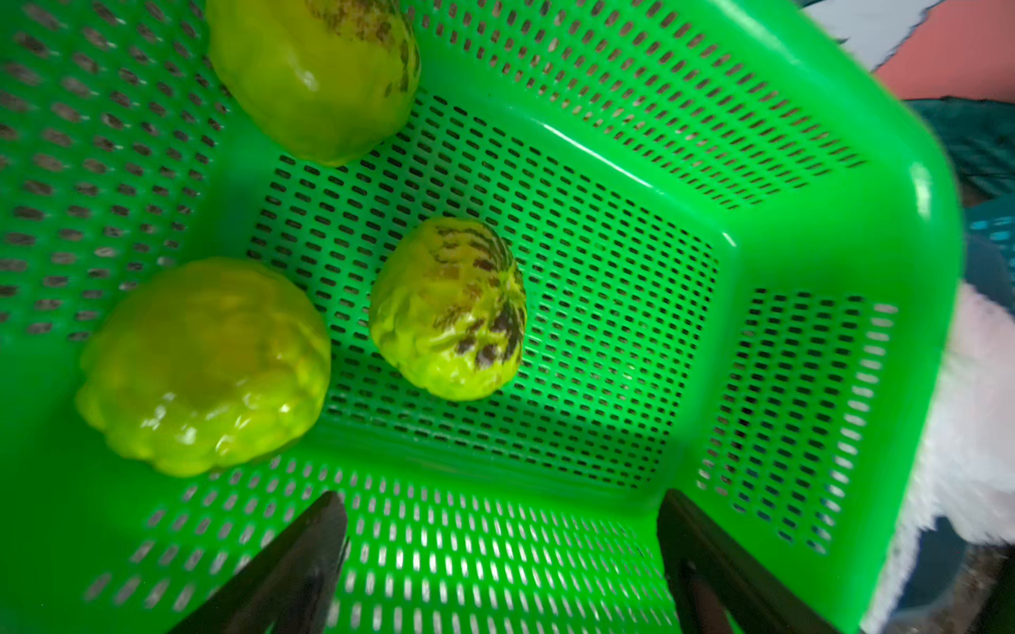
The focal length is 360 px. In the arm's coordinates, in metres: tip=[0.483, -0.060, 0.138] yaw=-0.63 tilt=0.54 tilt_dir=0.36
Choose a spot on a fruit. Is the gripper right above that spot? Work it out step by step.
Fruit: pixel (449, 294)
Where the gripper would land: (438, 400)
Error right in the picture ~ -0.005 m, after correcting for the viewing angle (in raw pixels, the point is right of the landing spot)
Error up in the picture ~ 0.054 m
Picture right, in the arm's axes = (cos(yaw), sin(yaw)) = (cos(-0.63), sin(-0.63)) = (0.808, -0.589)
Picture up, in the arm's axes = (-sin(yaw), cos(yaw)) = (0.589, 0.808)
Move = error right * picture right + error up * picture up = -0.005 * (0.808, -0.589) + 0.054 * (0.589, 0.808) = (0.028, 0.047) m
Target = tip + move = (0.483, -0.060) + (0.028, 0.047) = (0.511, -0.013) m
Length of the move = sqrt(0.028**2 + 0.047**2) = 0.055 m
Lined up (within 0.02 m)? 0.055 >= 0.02, so no
